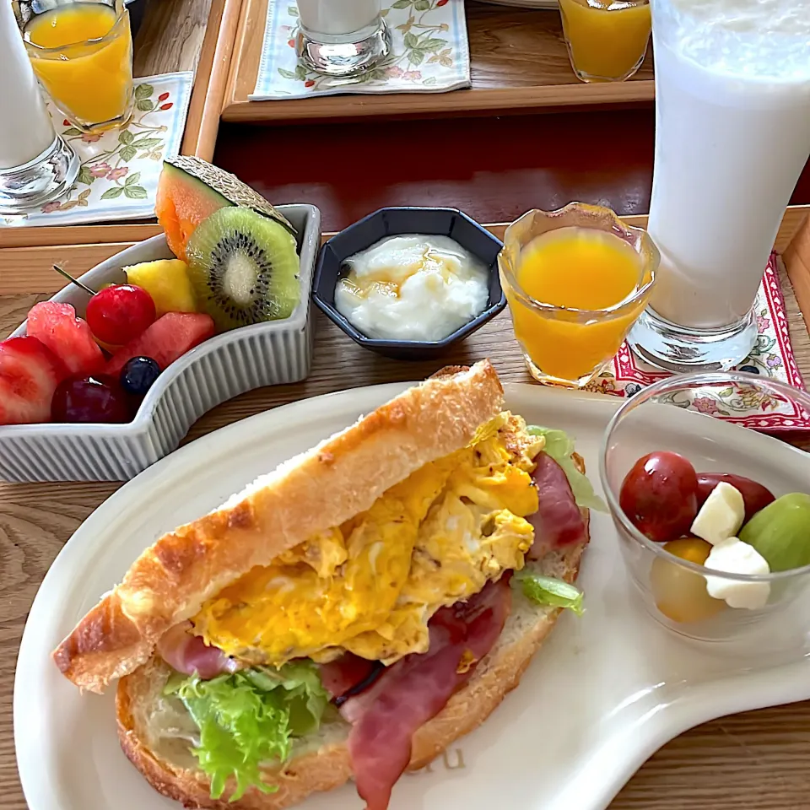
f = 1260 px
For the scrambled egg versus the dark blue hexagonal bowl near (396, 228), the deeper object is the dark blue hexagonal bowl.
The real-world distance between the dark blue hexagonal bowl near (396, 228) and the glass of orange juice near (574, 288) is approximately 8.7 cm.
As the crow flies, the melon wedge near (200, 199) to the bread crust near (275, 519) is 16.8 cm.
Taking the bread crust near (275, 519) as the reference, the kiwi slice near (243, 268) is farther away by 9.2 cm.
